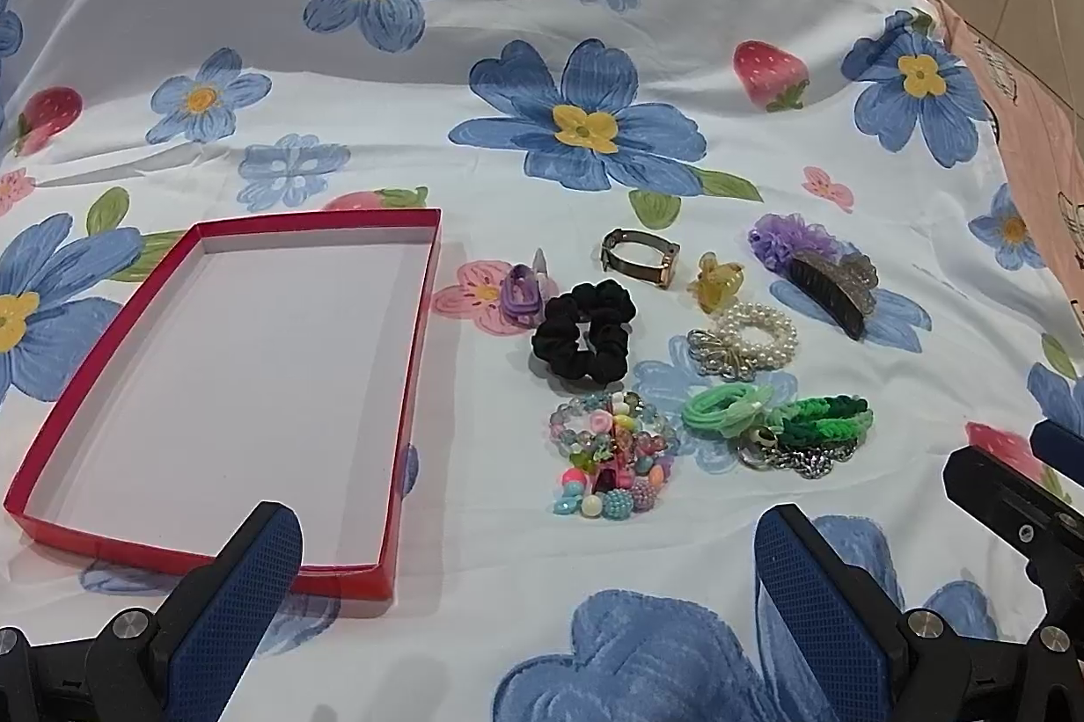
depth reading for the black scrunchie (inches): 13.2
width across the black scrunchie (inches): 2.0
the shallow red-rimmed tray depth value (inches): 11.5
